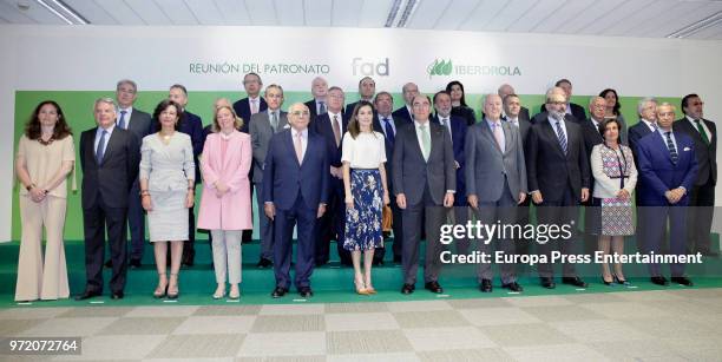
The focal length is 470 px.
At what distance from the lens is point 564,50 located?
6.54m

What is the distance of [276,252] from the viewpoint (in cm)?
419

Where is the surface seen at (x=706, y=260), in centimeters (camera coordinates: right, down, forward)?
(376, 86, 512)

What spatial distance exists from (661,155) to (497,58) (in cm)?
250

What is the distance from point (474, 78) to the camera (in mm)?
6418

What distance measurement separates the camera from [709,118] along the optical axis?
6898 mm

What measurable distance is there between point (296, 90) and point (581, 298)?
4.15m

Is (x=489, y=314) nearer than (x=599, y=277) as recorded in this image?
Yes

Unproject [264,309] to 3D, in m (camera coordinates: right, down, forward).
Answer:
(-0.77, 1.03, 3.77)

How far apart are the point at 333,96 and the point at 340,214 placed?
46.1 inches

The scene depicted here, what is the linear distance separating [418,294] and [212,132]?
243 centimetres

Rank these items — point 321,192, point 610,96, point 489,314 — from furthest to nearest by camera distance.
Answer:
1. point 610,96
2. point 321,192
3. point 489,314

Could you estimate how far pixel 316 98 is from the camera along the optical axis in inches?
207

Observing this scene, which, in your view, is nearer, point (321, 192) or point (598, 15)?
point (321, 192)

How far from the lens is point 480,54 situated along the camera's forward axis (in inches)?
253

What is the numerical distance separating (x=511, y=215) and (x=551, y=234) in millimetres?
527

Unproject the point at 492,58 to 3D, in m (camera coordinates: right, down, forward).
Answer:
(1.80, -1.68, 6.43)

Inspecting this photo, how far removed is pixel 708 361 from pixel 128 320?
12.2 ft

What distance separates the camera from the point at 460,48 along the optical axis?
641 cm

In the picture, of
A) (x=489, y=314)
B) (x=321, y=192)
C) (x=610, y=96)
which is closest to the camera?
(x=489, y=314)

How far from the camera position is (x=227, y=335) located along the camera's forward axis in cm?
306

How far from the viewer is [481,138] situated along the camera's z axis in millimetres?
4352
